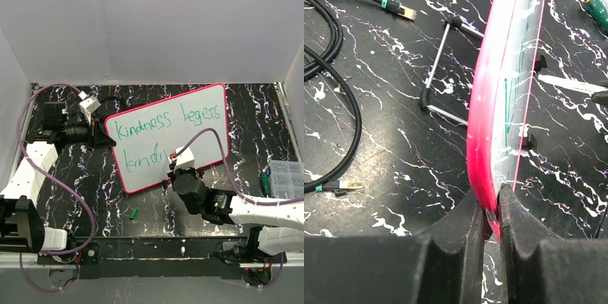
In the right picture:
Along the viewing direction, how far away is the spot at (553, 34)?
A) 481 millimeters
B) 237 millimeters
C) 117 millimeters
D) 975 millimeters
A)
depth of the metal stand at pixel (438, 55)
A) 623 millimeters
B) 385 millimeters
B)
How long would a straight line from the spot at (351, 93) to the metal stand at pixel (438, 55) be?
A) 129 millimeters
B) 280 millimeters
A)
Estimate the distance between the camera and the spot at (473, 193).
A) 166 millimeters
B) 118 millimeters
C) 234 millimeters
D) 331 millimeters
B)
